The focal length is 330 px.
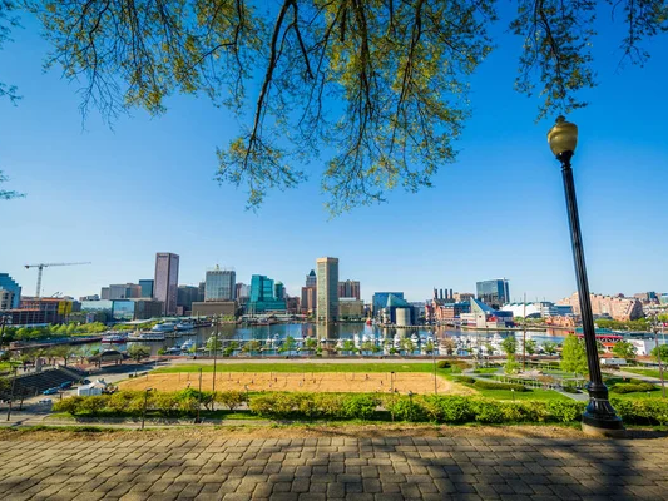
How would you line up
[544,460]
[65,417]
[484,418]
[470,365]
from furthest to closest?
[470,365]
[65,417]
[484,418]
[544,460]

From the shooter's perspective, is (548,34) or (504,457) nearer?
(504,457)

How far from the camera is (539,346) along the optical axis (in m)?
52.4

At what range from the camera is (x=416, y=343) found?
57.0 meters

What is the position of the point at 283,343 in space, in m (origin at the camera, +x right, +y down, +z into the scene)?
(-8.31, 15.44, 54.34)

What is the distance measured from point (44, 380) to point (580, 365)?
36.4 metres

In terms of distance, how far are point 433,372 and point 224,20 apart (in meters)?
28.5

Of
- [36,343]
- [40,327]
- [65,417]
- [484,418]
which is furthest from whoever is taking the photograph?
[40,327]

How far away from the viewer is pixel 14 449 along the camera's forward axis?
3.45 m

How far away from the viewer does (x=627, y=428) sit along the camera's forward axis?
4.06 meters

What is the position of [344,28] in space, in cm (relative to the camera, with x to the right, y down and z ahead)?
(11, -258, 386)

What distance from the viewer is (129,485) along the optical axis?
2.58m

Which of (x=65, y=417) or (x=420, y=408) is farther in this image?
(x=65, y=417)

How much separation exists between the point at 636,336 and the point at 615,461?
85.9m

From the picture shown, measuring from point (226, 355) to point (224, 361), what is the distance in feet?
26.8

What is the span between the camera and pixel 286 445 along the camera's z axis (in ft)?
11.4

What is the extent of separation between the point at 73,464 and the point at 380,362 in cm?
3278

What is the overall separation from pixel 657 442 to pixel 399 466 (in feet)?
9.46

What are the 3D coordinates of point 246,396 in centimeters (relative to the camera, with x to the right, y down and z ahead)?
(-389, 647, 1454)

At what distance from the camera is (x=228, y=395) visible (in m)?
14.2

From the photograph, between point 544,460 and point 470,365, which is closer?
point 544,460

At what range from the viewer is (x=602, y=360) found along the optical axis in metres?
35.3

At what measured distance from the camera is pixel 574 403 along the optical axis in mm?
8362
